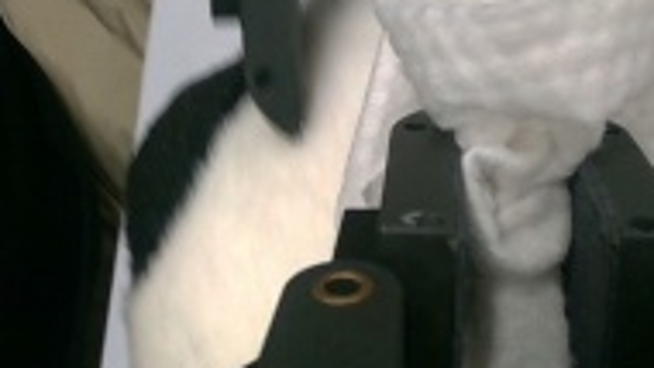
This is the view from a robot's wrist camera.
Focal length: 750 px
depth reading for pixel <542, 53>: 81mm.
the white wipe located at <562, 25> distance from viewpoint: 80mm.
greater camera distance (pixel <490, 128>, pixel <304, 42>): Pixel <304, 42>.
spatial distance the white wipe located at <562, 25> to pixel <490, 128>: 15mm.
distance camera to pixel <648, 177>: 80mm.
